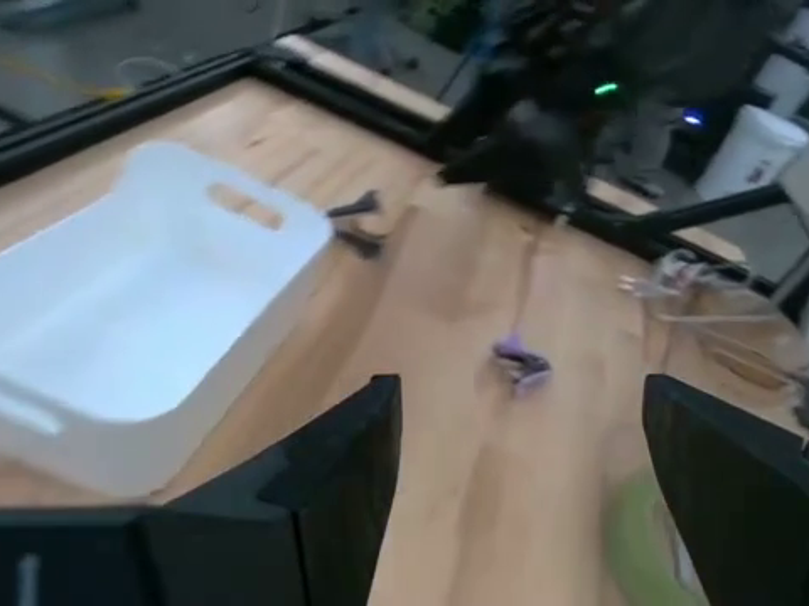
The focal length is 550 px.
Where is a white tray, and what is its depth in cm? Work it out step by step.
Pixel: (112, 327)
Opposite edges: (36, 466), (187, 148)
Apparent size = sqrt((187 - 36)^2 + (466 - 148)^2) = 352 px
True size: about 21.2 cm
Depth = focal length * true size / apparent size = 550 * 21.2 / 352 = 33.1 cm
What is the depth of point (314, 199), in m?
0.523
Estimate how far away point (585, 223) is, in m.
0.685
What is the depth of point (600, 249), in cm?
66.9
